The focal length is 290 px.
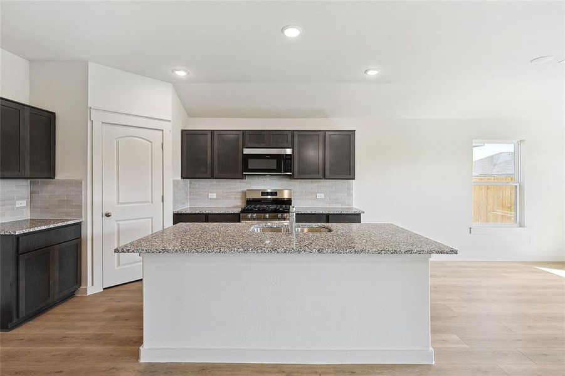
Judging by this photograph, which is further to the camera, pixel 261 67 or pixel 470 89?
pixel 470 89

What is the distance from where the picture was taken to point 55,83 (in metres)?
3.33

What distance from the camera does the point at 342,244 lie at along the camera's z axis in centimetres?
199

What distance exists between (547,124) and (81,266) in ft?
23.6

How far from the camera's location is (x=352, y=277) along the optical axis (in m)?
2.08

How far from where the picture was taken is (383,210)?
4.95 meters

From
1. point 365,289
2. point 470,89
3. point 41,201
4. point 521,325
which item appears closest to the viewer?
point 365,289

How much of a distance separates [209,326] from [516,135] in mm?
5592

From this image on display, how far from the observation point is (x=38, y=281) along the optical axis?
9.04 ft

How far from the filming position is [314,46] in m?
2.92

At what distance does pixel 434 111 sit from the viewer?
4695mm

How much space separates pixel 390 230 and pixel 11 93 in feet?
13.6

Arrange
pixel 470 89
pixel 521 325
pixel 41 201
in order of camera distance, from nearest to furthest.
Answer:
pixel 521 325, pixel 41 201, pixel 470 89

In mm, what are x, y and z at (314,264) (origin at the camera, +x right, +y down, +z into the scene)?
(230, 553, 2090)

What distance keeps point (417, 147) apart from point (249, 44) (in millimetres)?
3382

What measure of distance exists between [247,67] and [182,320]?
110 inches

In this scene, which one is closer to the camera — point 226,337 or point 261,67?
point 226,337

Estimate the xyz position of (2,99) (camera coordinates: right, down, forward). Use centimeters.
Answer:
(-258, -82, 267)

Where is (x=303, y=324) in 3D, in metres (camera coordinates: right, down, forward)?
(0.15, 0.99, 2.09)

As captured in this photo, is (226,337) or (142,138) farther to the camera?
(142,138)

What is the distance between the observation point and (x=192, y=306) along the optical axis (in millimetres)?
2090

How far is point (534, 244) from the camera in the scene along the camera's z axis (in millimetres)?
4871

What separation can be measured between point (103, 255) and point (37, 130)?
5.08ft
